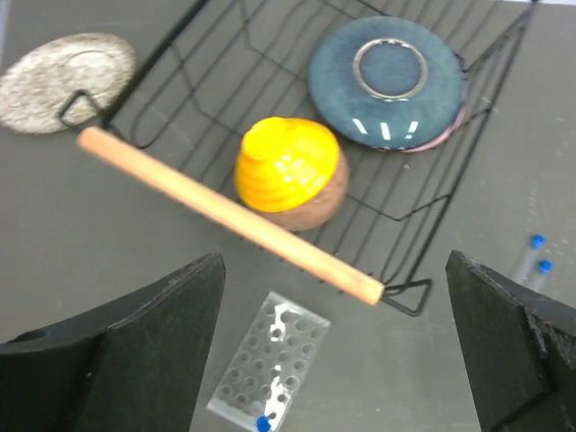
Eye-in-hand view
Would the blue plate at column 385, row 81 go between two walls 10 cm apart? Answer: No.
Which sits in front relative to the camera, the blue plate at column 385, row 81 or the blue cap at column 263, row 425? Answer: The blue cap.
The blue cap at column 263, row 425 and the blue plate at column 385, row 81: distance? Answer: Roughly 41.0 cm.
